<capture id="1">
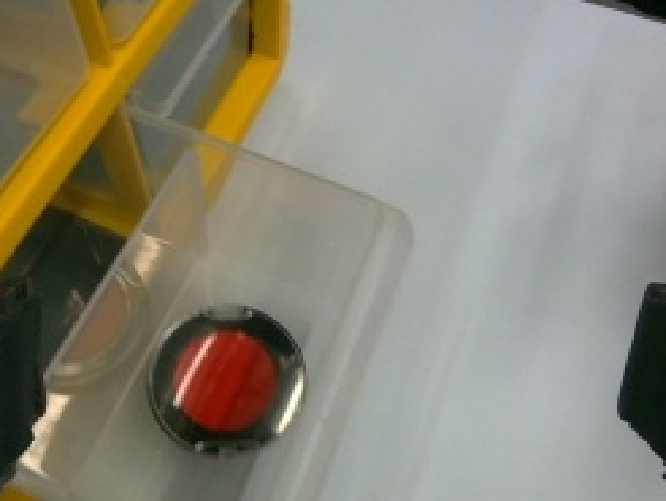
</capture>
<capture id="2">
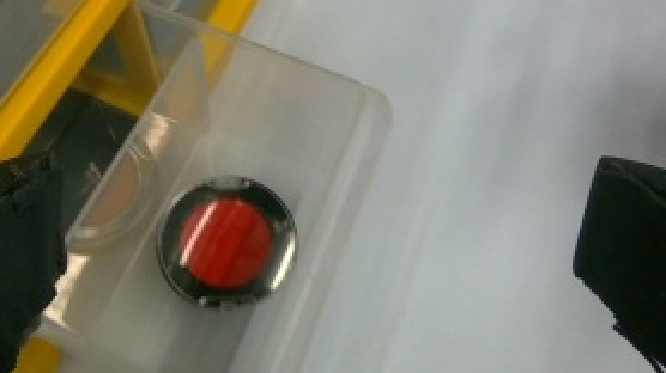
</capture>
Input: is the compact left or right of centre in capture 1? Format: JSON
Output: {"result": "left"}
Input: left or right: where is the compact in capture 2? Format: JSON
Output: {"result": "left"}
